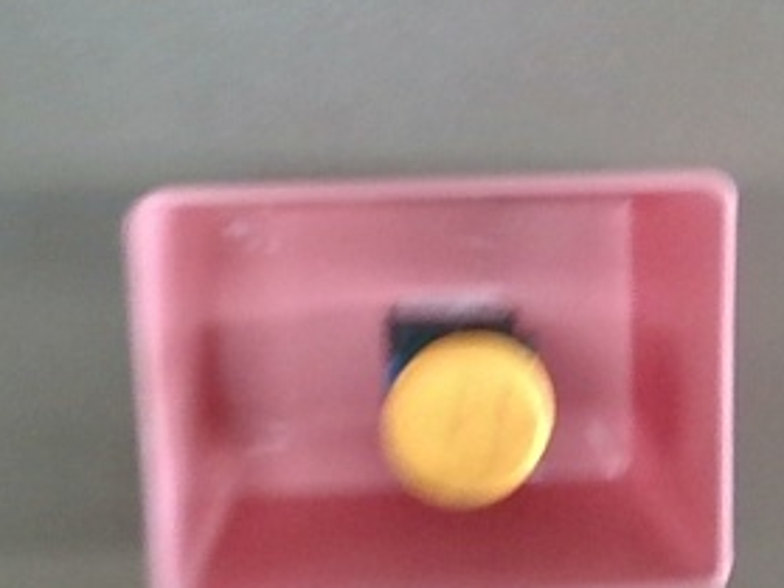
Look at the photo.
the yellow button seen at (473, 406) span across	4.0 centimetres
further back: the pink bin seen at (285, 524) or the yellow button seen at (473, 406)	the pink bin
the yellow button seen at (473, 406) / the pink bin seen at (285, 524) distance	9.3 centimetres
